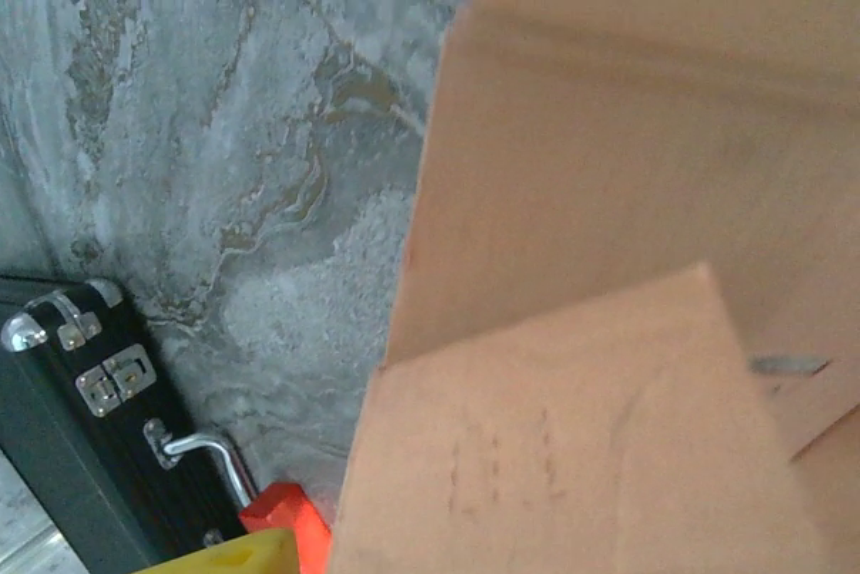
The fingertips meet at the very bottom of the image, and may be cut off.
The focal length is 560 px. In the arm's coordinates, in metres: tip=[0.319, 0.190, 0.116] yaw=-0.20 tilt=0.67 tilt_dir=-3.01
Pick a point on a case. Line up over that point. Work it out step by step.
Case: at (50, 413)
Spot straight below the gripper: (615, 296)
Offset right in the image ~ -0.259 m
Offset up in the image ~ -0.124 m
Image right, in the arm's axes = (cos(yaw), sin(yaw)) = (cos(-0.20), sin(-0.20)) = (0.980, -0.199)
Image up, in the arm's axes = (-sin(yaw), cos(yaw)) = (0.199, 0.980)
Move = offset right * image right + offset up * image up = -0.259 * (0.980, -0.199) + (-0.124) * (0.199, 0.980) = (-0.278, -0.070) m
New position = tip + move = (0.319, 0.190) + (-0.278, -0.070) = (0.041, 0.120) m
Length of the move = sqrt((-0.278)**2 + (-0.070)**2) = 0.287 m
Lined up before moving (within 0.02 m)? 0.287 >= 0.02, so no
